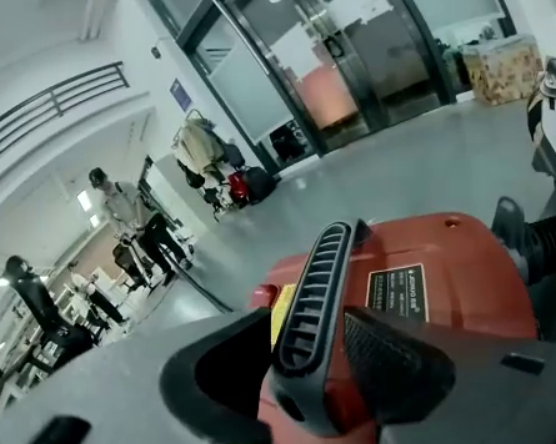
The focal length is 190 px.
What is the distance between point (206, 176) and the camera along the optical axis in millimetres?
2908

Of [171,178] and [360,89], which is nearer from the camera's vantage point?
[360,89]

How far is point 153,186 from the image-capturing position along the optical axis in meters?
3.899

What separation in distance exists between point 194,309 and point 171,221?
651.8 cm

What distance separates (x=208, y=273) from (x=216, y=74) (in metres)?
2.770

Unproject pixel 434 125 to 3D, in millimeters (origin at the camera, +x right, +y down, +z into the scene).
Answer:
(1348, -865, 1192)

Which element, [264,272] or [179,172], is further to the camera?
[179,172]

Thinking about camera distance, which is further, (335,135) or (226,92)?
(226,92)

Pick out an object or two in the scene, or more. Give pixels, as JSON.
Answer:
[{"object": "vacuum cleaner", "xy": [446, 273]}]

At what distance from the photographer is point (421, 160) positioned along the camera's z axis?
951mm

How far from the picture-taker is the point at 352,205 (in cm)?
107.0

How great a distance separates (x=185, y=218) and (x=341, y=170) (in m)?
3.572

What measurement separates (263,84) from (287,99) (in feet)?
1.478

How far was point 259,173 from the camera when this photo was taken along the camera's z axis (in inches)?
101.10

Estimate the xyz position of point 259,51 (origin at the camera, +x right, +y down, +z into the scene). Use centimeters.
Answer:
(-31.1, -211.8, 187.1)

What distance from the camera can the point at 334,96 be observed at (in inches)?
75.02

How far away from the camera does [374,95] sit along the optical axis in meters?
1.681

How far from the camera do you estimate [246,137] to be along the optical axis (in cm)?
286.3
